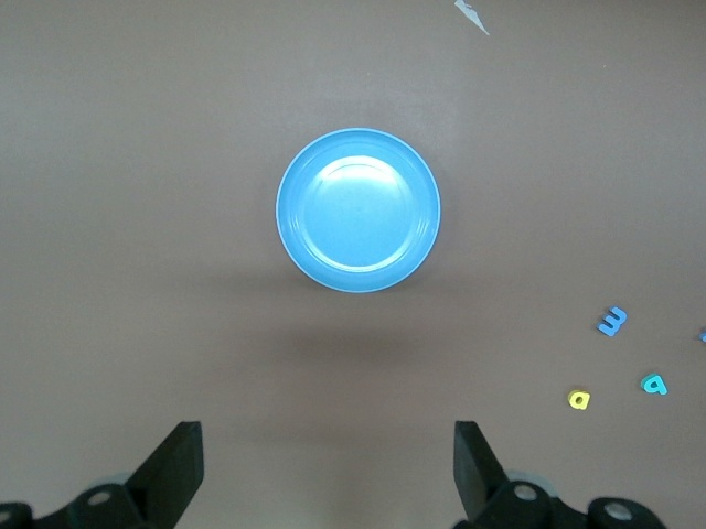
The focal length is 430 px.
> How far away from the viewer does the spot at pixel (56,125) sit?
51.7 cm.
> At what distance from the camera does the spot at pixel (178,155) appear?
52.4 cm.
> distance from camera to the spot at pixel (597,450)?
60.0 cm.
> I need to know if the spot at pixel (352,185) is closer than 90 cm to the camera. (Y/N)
Y.
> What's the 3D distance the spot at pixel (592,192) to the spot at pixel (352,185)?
30.2 cm.
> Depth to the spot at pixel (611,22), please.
49.6 cm.
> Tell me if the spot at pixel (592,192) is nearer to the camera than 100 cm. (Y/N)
Y.
